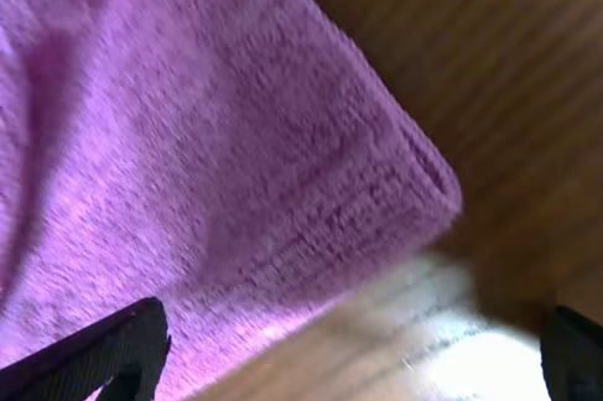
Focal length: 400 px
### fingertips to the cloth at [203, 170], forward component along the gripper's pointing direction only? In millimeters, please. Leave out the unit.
41

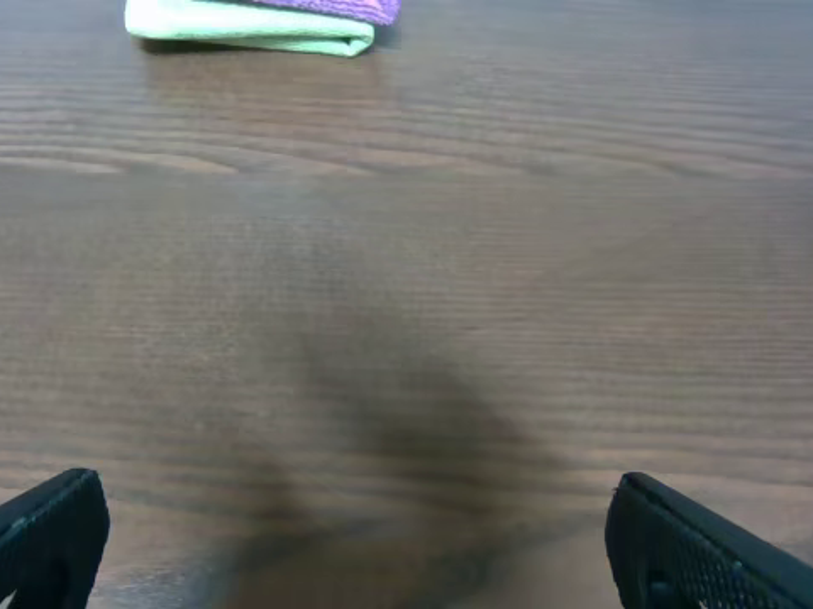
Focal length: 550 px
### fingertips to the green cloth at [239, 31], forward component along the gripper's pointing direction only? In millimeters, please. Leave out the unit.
311

